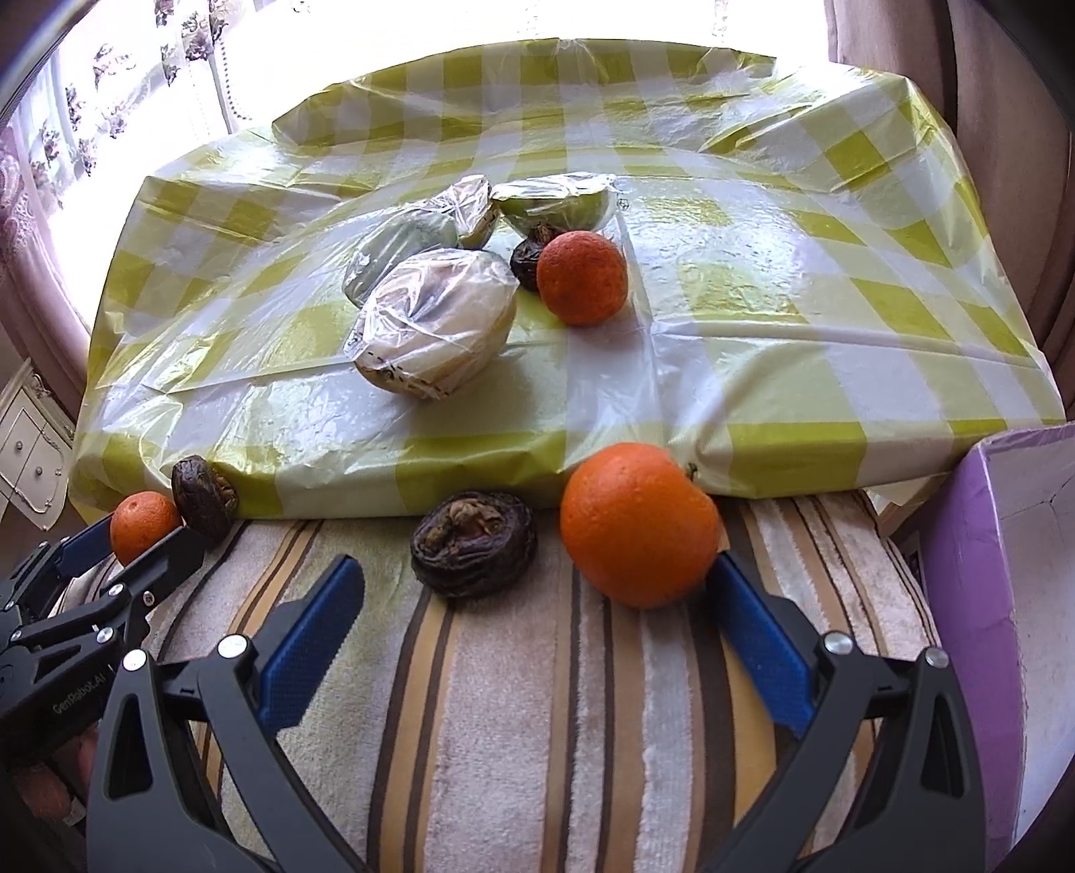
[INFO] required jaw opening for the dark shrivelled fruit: 36 mm.
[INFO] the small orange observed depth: 146 mm.
